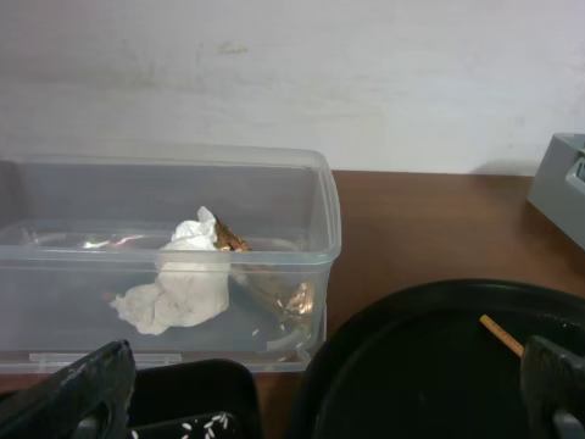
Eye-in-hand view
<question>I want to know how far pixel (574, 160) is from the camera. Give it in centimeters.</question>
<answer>47.9 centimeters</answer>
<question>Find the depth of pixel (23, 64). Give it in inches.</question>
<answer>21.2 inches</answer>
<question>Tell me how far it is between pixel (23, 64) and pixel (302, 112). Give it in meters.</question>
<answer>0.364 meters</answer>
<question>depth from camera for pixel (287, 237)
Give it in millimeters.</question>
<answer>442 millimeters</answer>
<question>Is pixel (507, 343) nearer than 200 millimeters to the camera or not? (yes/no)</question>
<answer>No</answer>
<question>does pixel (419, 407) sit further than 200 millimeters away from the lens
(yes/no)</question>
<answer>Yes</answer>
